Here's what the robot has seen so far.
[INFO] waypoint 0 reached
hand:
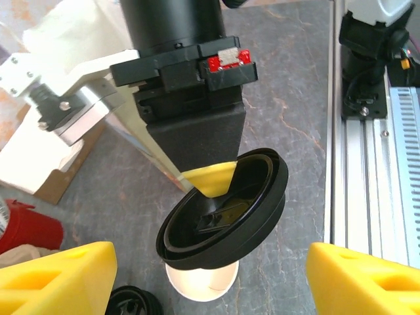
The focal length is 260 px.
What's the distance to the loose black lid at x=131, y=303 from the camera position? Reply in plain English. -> The loose black lid at x=131, y=303 lies at roughly 36.3 centimeters from the camera.
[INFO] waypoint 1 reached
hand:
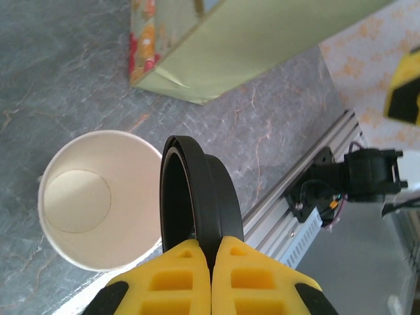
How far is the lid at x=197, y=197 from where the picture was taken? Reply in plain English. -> By my estimate, the lid at x=197, y=197 is 9.1 centimeters from the camera.
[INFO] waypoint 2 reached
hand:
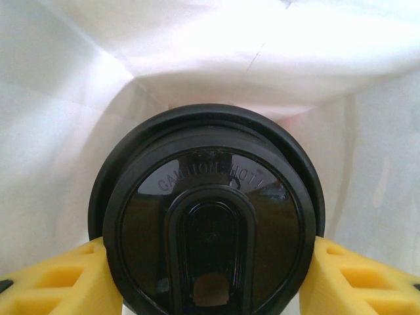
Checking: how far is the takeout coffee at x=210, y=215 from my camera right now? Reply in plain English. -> The depth at the takeout coffee at x=210, y=215 is 7.9 centimeters.
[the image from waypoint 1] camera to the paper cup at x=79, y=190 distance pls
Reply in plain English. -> The distance between the lens and the paper cup at x=79, y=190 is 24.8 centimeters.
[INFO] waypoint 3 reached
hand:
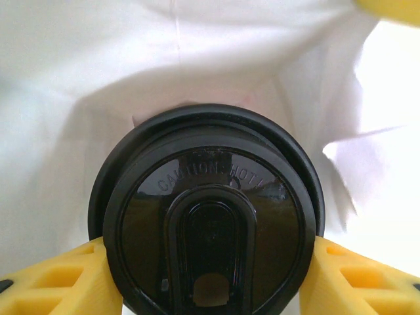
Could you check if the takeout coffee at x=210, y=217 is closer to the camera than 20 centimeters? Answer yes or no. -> yes
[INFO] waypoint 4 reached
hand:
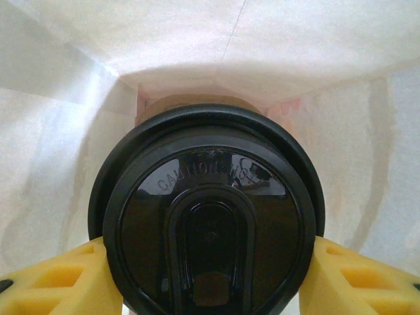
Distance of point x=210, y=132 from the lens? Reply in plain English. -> The depth of point x=210, y=132 is 7.7 centimeters.
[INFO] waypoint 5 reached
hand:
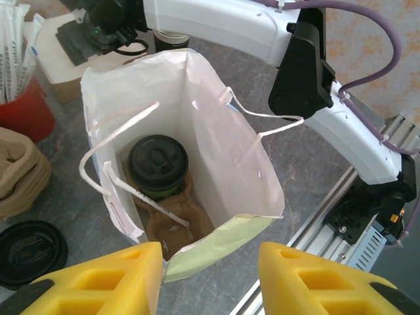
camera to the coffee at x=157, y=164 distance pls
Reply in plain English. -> The distance from the camera to the coffee at x=157, y=164 comes out to 36.6 centimeters.
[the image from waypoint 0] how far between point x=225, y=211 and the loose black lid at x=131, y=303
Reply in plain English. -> Between point x=225, y=211 and the loose black lid at x=131, y=303, the distance is 27.9 centimeters.
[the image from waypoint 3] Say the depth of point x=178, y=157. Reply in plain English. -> Along the camera's viewing axis, point x=178, y=157 is 7.6 centimeters out.
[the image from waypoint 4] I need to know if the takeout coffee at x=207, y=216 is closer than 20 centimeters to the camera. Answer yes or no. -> yes
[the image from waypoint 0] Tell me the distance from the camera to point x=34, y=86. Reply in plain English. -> From the lens, point x=34, y=86 is about 14.4 centimeters away.
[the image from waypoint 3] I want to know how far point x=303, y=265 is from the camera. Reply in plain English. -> The estimated depth of point x=303, y=265 from the camera is 7.2 centimeters.
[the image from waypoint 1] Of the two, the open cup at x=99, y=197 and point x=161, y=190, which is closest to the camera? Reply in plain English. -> Of the open cup at x=99, y=197 and point x=161, y=190, the lower depth value goes to point x=161, y=190.
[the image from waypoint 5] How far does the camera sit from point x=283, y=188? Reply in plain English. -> Along the camera's viewing axis, point x=283, y=188 is 53.1 centimeters out.
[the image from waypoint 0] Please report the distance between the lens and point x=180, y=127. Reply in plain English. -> The camera is separated from point x=180, y=127 by 14.8 centimeters.
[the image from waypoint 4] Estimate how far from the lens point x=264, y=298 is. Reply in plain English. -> The range from the camera to point x=264, y=298 is 8.1 centimeters.
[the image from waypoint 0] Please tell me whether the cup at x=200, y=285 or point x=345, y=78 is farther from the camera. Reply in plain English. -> Comparing the cup at x=200, y=285 with point x=345, y=78, the object at greater depth is point x=345, y=78.
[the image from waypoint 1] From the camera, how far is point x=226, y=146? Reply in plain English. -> Seen from the camera, point x=226, y=146 lies at a depth of 38.6 centimeters.
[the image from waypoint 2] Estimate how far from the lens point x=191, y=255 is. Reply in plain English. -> The distance from the camera to point x=191, y=255 is 8.0 centimeters.
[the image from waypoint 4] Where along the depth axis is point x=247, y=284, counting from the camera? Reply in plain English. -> Point x=247, y=284 appears at a camera distance of 8.0 centimeters.
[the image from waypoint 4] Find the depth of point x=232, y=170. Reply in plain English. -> By my estimate, point x=232, y=170 is 7.8 centimeters from the camera.
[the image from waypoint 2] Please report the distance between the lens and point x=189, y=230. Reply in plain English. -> The depth of point x=189, y=230 is 7.9 centimeters.
